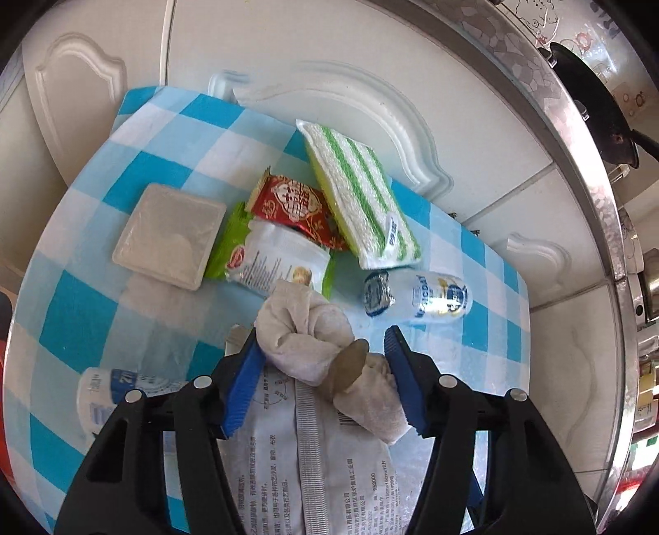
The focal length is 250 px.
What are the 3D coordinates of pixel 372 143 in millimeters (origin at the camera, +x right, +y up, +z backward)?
(47, 127, -232)

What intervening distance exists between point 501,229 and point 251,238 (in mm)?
326

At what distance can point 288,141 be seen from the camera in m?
0.213

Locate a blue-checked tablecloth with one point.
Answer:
(82, 313)

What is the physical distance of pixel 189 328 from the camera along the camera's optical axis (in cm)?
13.1

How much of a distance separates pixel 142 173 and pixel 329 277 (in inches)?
6.51

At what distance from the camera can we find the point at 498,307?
275mm

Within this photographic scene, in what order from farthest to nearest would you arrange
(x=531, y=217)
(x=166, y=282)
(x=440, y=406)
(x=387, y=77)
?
(x=531, y=217), (x=387, y=77), (x=166, y=282), (x=440, y=406)

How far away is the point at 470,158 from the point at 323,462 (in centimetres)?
28.1

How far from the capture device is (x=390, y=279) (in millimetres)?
161

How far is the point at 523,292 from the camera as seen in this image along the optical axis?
0.330 metres

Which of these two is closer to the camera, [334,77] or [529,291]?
[334,77]

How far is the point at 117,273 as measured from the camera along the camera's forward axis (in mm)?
120

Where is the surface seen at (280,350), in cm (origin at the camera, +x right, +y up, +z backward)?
(-1.8, -3.3, -9.7)

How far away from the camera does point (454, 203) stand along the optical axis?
0.277m

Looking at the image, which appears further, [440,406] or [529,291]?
[529,291]

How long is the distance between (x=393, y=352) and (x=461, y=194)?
0.244 m

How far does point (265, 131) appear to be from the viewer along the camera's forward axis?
0.676 ft
